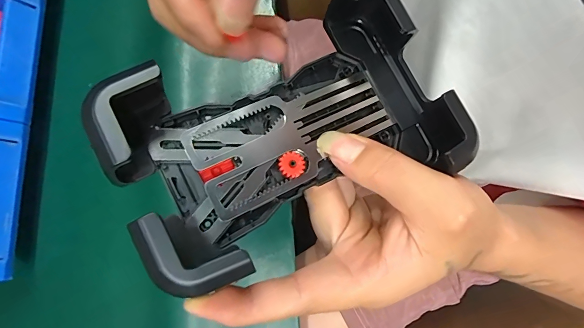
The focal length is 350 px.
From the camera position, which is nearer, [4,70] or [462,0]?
[462,0]

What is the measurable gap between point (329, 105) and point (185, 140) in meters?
0.069

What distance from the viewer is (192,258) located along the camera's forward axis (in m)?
0.140

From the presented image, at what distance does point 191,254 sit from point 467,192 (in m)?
0.114

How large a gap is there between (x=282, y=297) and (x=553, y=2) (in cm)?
22.2

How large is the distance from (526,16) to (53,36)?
381 millimetres

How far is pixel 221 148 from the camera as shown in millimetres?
155

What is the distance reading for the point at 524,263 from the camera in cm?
19.0

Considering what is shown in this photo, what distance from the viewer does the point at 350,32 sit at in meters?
0.182

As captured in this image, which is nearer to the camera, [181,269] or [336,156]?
[181,269]

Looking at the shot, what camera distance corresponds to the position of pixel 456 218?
140mm

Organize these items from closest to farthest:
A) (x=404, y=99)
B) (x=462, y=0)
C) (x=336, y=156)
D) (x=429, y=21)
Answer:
(x=336, y=156)
(x=404, y=99)
(x=462, y=0)
(x=429, y=21)

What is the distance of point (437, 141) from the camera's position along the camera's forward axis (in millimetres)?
167

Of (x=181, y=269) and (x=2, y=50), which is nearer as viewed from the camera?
(x=181, y=269)

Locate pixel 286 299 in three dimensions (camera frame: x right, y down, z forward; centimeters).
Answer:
(-0.2, 5.2, 13.5)

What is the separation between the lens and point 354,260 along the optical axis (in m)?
0.152

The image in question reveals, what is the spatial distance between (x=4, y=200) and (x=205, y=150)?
218mm

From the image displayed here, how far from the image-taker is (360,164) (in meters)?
0.152

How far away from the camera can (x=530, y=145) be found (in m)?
0.250

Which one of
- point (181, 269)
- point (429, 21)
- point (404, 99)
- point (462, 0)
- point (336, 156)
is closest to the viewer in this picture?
point (181, 269)

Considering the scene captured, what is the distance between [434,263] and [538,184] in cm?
15.6

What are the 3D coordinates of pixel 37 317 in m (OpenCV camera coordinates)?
(-0.206, 0.125, 0.285)

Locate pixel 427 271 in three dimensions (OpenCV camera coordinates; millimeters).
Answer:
(58, 46, 150)
